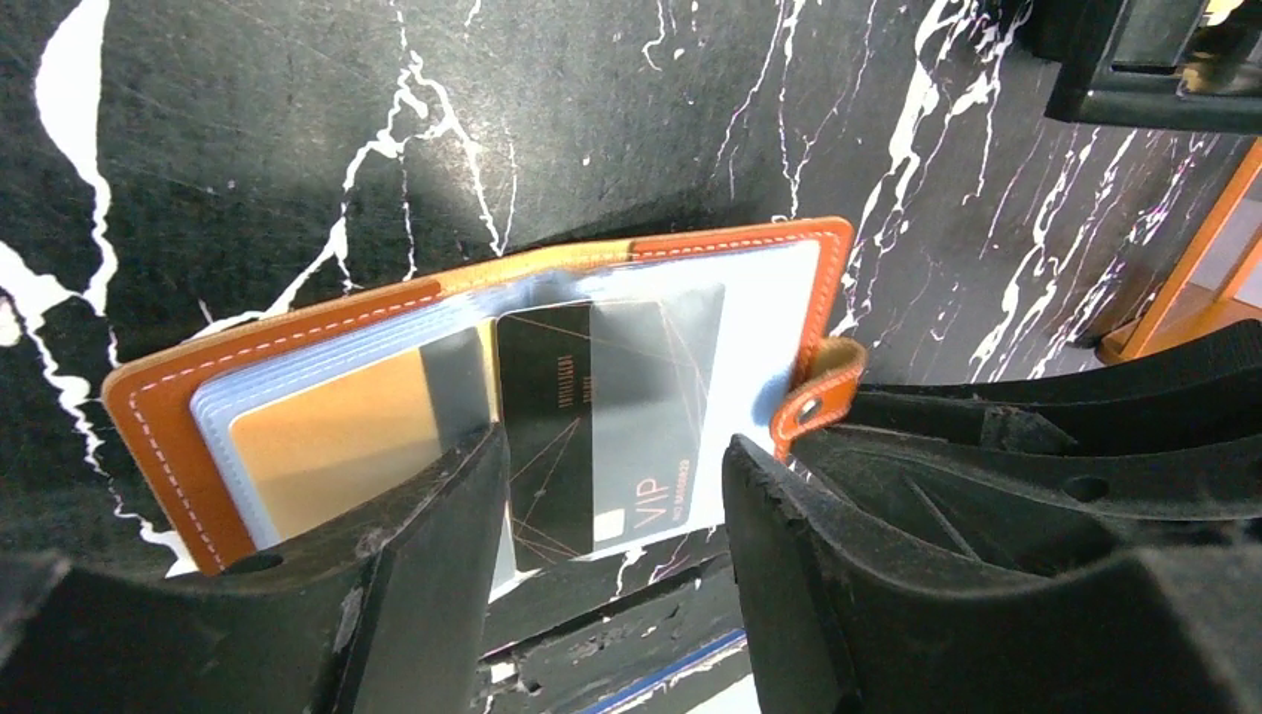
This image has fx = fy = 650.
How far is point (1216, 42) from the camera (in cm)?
19.0
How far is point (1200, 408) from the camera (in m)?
0.168
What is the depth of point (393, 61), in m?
0.104
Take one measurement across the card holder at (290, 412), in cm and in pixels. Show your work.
True size: about 15.8 cm
Edges: (164, 505), (829, 339)
Size in pixels = sqrt((829 - 164)^2 + (505 - 339)^2) = 685 px
